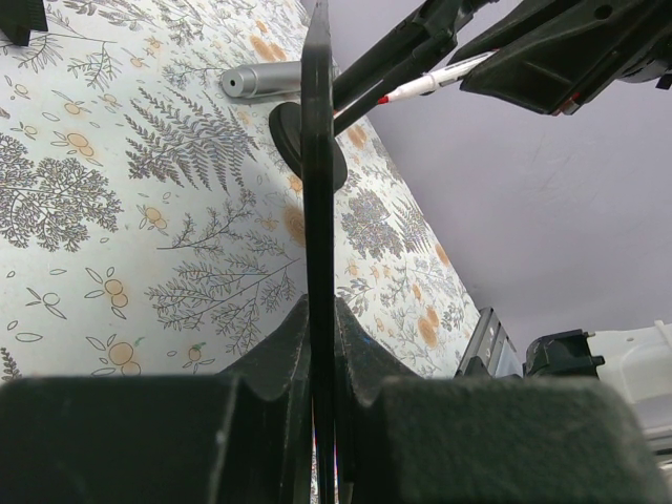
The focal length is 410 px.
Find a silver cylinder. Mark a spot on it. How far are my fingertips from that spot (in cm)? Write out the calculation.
Where the fingertips would meet: pixel (323, 305), depth ≈ 14.9 cm
Silver cylinder: pixel (248, 81), depth ≈ 39.3 cm
Forward = object depth − fingertip depth = 39.3 − 14.9 = 24.4 cm
Right of the fingertips ≈ -7.5 cm
Down from the fingertips ≈ -18.5 cm
Distance = √(forward² + right² + down²) = √(24.4² + (-7.5)² + (-18.5)²) = 31.5 cm
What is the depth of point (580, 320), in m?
0.694
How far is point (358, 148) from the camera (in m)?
0.612
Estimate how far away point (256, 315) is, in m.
0.294
